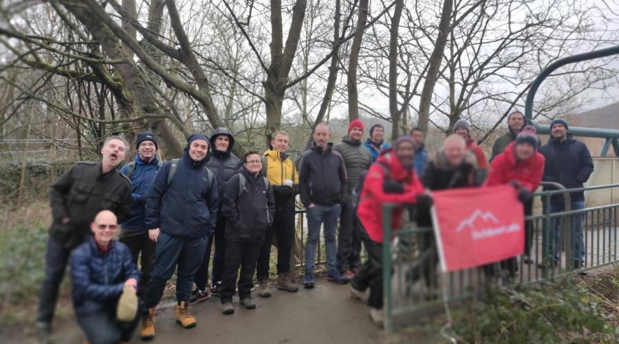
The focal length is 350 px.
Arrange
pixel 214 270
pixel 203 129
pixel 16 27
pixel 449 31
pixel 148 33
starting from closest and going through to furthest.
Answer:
1. pixel 16 27
2. pixel 214 270
3. pixel 148 33
4. pixel 449 31
5. pixel 203 129

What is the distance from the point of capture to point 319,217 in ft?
11.1

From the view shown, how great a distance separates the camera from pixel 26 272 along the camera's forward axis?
5.95 feet

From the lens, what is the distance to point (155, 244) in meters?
3.63

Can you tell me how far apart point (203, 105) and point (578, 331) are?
228 inches

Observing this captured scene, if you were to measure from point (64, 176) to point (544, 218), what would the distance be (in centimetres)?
420

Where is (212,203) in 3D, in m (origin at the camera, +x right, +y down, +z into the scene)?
(-1.03, 0.34, 3.72)

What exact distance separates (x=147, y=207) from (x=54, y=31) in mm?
1671

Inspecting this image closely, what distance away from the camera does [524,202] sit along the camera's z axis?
2.54 meters

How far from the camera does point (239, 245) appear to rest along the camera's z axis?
3.87m

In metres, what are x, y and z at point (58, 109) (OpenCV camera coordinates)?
(-2.92, -0.73, 4.07)

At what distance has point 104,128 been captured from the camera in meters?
6.55

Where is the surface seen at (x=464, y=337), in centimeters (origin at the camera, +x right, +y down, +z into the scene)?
(112, 119, 253)

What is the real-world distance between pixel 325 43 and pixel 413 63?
318cm

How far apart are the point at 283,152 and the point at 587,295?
404 cm

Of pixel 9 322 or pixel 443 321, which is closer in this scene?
pixel 9 322

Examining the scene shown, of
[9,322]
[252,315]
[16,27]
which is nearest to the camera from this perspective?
[9,322]

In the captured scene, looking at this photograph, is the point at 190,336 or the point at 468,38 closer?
the point at 190,336

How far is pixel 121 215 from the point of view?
2.80 metres

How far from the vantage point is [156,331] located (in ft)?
11.7

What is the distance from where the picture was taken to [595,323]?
375cm

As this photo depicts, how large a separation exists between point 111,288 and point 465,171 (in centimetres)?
228

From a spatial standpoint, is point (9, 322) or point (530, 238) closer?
point (9, 322)
